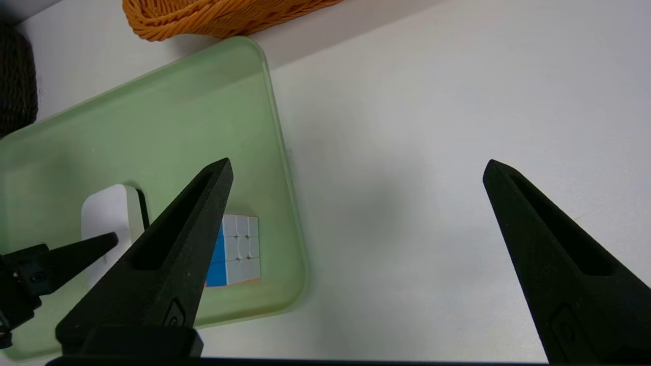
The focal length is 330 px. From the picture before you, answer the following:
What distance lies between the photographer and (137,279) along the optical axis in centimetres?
7.0

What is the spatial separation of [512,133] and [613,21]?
0.111m

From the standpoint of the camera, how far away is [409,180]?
27.5 centimetres

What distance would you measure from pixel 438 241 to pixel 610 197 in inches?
4.81

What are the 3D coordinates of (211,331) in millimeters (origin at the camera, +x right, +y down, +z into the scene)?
(-110, 138, 308)

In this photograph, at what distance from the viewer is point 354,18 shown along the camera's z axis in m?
0.309

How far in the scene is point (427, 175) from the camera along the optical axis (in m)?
0.271

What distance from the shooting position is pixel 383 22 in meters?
0.300

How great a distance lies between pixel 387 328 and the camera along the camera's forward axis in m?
0.264

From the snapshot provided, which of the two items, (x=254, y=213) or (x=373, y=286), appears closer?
(x=373, y=286)

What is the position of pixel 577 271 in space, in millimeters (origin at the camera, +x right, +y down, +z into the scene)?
(54, 19, 71)

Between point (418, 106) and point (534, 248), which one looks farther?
point (418, 106)

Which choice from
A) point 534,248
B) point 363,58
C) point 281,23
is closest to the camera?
point 534,248

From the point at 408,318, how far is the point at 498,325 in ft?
0.212

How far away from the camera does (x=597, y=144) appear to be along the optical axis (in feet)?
0.786

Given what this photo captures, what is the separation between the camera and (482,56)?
10.68 inches

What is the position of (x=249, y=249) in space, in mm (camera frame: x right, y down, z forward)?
(-68, 55, 285)

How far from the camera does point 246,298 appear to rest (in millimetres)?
300

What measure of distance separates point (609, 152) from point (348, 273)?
21.5cm

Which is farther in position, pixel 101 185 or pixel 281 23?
pixel 101 185

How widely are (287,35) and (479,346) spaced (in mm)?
320

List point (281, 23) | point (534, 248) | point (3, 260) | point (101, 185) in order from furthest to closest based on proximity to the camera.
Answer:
point (101, 185) > point (281, 23) > point (3, 260) > point (534, 248)

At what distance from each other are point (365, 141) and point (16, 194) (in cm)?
43.4
